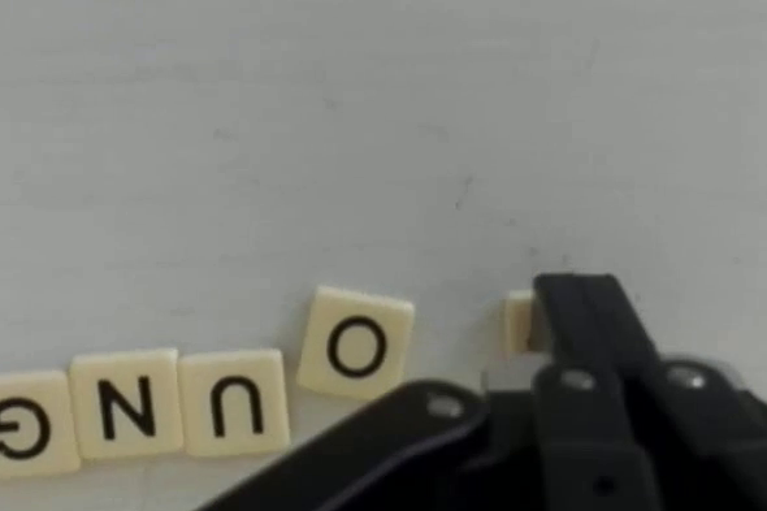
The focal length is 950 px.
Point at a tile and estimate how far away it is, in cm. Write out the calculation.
Location: (21, 425)
Edge pixels: (17, 374), (26, 476)
Apparent size = √((26 - 17)² + (476 - 374)²) = 102 px
Actual size ≈ 1.9 cm
Depth = focal length · actual size / apparent size = 950 · 1.9 / 102 = 17.7 cm
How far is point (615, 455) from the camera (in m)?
0.103
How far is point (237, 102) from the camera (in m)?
0.166
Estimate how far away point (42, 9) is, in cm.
16.1
